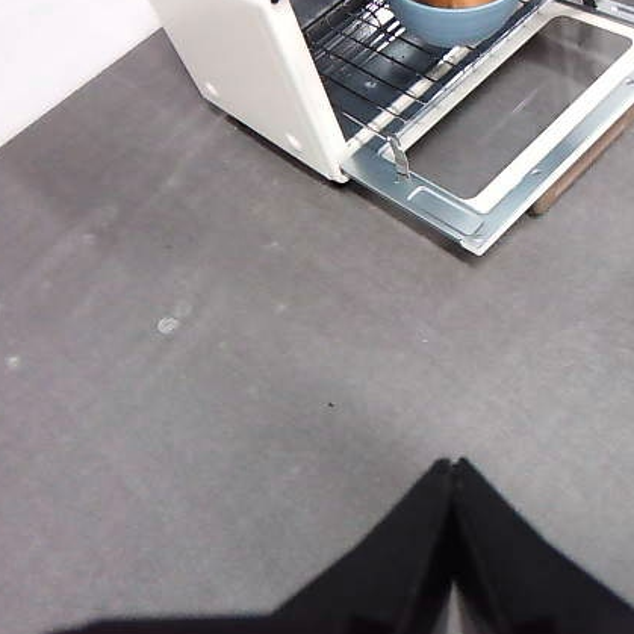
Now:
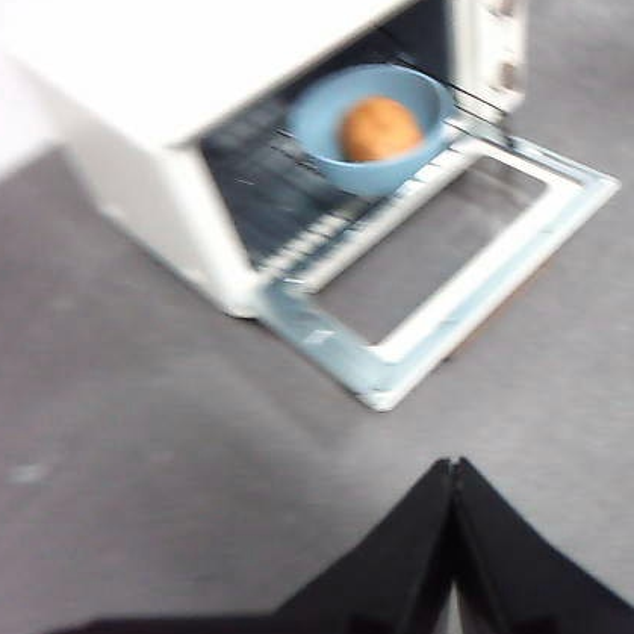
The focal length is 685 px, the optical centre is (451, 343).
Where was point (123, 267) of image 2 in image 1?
[224, 147]
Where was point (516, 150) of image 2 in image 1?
[594, 8]
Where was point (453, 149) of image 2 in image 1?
[532, 7]
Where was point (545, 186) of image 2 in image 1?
[626, 41]
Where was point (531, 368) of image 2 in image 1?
[618, 218]
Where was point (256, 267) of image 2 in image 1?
[348, 130]
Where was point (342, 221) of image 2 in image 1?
[428, 82]
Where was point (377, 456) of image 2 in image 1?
[474, 302]
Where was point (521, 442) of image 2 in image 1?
[610, 285]
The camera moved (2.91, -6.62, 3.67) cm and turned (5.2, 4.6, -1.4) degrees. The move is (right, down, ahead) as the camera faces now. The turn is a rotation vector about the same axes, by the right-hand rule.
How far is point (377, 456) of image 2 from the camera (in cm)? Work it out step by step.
Match in image 1: (474, 302)
Lens distortion: small
With the camera's turn undone = (474, 302) rotated by (-5.2, -4.6, 1.4) degrees = (419, 364)
Parallax in y = 364 - 456 = -92 px
Pixels from centre = 364 - 343 = 21 px
Depth = (focal length * move down - pixels from centre * move ahead) / parallax = (685 * (-6.62) - 21 * 3.67) / (-92) = (-4534.7 - 77.07) / (-92) = -4611.77 / (-92) = 50.1 cm
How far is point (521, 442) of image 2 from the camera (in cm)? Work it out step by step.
Match in image 1: (610, 285)
Lens distortion: small
With the camera's turn undone = (610, 285) rotated by (-5.2, -4.6, 1.4) degrees = (553, 351)
Parallax in y = 351 - 442 = -91 px
Pixels from centre = 351 - 343 = 8 px
Depth = (focal length * move down - pixels from centre * move ahead) / parallax = (685 * (-6.62) - 8 * 3.67) / (-91) = (-4534.7 - 29.36) / (-91) = -4564.06 / (-91) = 50.2 cm
